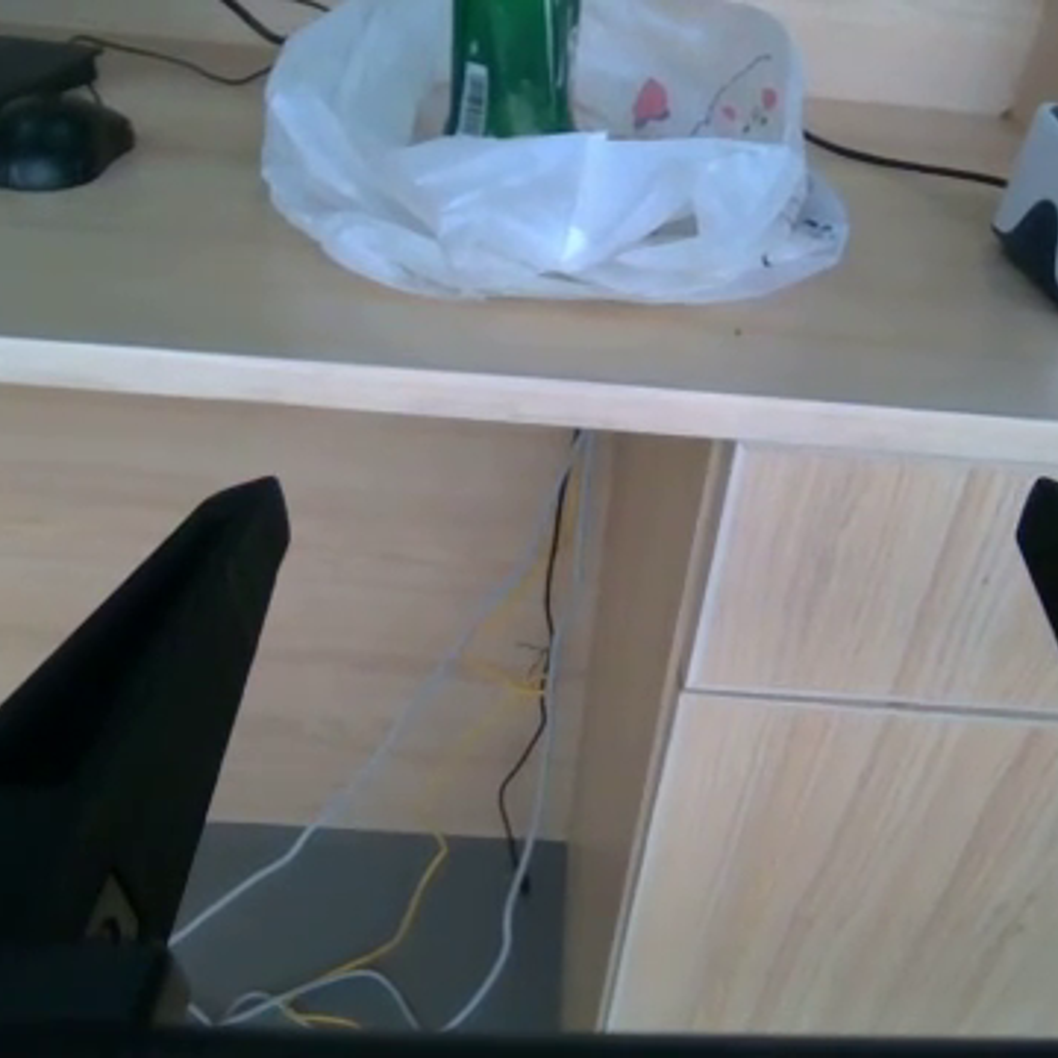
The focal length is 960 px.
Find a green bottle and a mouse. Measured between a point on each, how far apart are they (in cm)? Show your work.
Green bottle: pixel (515, 63), depth ≈ 41.9 cm
Mouse: pixel (57, 136), depth ≈ 42.6 cm
Difference in the image plane ≈ 20.9 cm
Depth difference = 42.6 − 41.9 = 0.7 cm
Straight-line distance = √(difference in the image plane² + depth difference²) = √(20.9² + 0.7²) = 20.9 cm
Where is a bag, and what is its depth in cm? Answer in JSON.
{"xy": [665, 207], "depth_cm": 30.8}
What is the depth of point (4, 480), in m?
0.888
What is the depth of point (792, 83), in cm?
41.9
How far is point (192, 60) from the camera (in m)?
0.624
